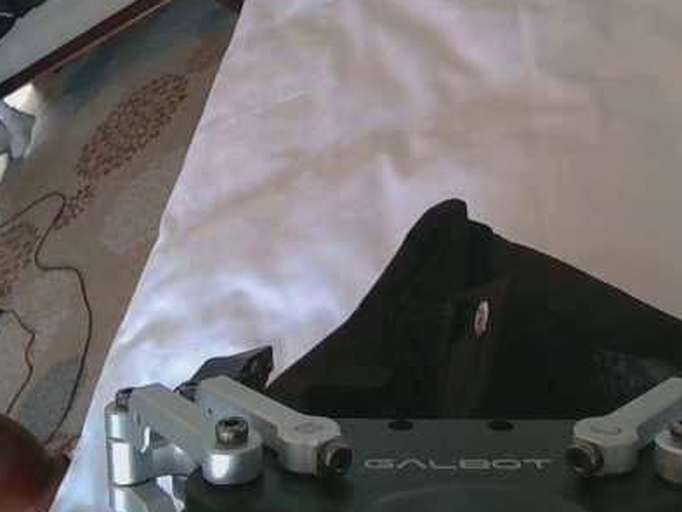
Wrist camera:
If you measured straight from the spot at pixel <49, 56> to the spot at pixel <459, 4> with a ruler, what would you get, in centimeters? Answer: Approximately 301.4 centimeters.
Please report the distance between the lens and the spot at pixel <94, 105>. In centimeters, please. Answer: Its depth is about 322.2 centimeters.
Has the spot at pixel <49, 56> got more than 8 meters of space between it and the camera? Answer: No
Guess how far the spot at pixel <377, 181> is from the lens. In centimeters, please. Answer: Maybe 52.4 centimeters.
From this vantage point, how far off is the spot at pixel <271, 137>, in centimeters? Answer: It's 67.3 centimeters away.
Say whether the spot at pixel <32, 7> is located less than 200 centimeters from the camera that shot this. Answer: No
